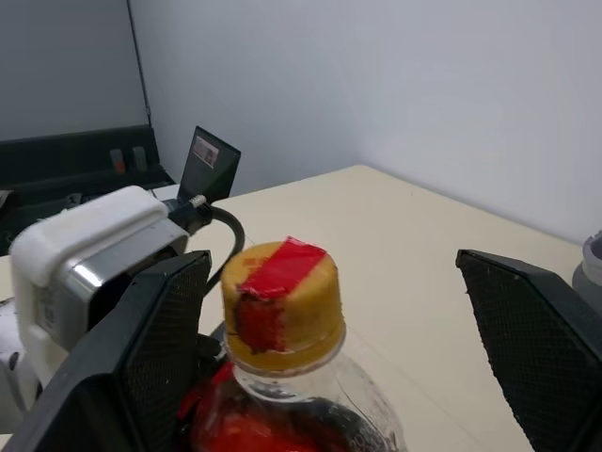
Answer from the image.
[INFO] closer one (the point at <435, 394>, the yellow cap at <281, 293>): the yellow cap at <281, 293>
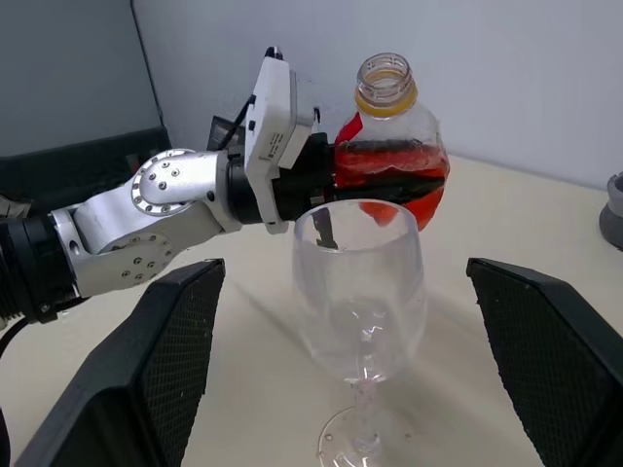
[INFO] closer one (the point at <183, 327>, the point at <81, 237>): the point at <183, 327>
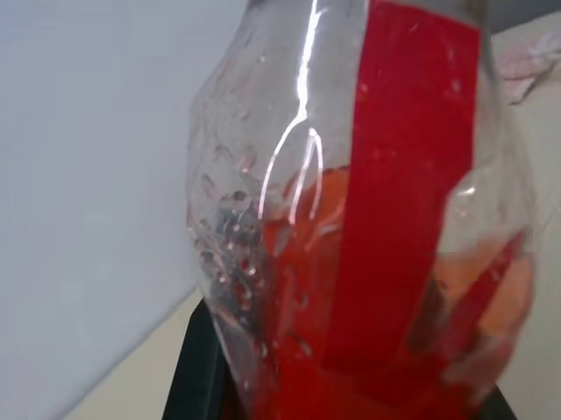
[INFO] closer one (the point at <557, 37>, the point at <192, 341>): the point at <192, 341>
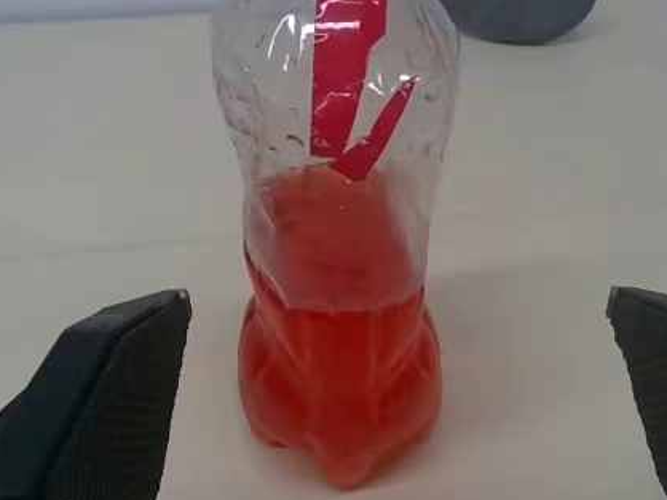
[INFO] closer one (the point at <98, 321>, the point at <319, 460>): the point at <98, 321>
